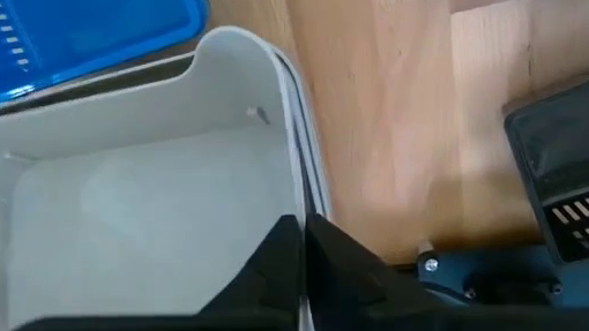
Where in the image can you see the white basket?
(128, 217)

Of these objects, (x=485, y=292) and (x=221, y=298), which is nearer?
(x=221, y=298)

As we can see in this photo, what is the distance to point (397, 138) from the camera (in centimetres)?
28.7

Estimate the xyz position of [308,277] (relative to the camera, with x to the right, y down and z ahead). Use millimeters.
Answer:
(3, 28, 91)

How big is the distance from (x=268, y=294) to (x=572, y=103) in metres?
0.276

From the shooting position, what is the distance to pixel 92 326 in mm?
33

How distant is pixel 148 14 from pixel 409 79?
19.4 centimetres

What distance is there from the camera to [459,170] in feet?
0.956

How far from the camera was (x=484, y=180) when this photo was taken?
292mm

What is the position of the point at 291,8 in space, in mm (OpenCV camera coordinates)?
(-3, -108, 259)

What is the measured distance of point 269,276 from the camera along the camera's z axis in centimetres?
6.8

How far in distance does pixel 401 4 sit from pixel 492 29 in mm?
61

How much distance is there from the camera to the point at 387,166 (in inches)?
11.70

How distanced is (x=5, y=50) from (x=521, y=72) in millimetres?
367

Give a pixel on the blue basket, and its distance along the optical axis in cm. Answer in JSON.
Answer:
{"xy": [47, 21], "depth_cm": 27.4}

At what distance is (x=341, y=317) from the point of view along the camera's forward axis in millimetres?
68

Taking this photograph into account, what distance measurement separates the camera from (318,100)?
0.282 metres

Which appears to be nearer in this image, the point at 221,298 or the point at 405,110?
the point at 221,298
